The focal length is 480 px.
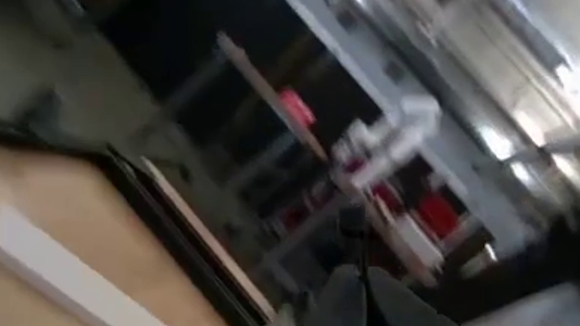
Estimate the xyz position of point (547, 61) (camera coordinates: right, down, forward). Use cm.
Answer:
(181.3, -71.2, 333.5)

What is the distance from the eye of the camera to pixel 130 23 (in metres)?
4.31

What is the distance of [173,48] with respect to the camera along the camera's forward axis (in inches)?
168.21

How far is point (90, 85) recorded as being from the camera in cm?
345.7

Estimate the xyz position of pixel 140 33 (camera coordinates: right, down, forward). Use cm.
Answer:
(-126.0, -109.3, 429.4)

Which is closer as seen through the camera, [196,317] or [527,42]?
[196,317]

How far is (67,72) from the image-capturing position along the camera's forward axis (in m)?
3.29

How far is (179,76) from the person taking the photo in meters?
4.24

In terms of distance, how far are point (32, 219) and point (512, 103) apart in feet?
13.01

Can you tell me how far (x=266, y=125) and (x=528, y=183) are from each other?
93.03 inches

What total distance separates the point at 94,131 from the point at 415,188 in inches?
90.77

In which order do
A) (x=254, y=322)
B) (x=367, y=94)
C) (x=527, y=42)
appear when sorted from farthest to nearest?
(x=367, y=94) > (x=527, y=42) > (x=254, y=322)

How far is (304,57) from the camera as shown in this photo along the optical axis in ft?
14.07

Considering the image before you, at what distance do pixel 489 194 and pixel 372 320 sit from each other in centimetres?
458.6

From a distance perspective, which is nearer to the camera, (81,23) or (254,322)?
(254,322)

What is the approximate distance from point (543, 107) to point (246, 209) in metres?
2.48

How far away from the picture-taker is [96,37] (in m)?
4.13

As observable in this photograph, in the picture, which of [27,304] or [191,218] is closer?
[27,304]

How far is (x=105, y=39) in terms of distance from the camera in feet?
14.10

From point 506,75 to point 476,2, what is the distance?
2.041ft

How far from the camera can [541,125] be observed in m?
3.75

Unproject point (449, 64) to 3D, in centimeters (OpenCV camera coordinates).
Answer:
(144.8, -88.6, 436.7)

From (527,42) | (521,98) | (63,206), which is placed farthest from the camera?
(521,98)
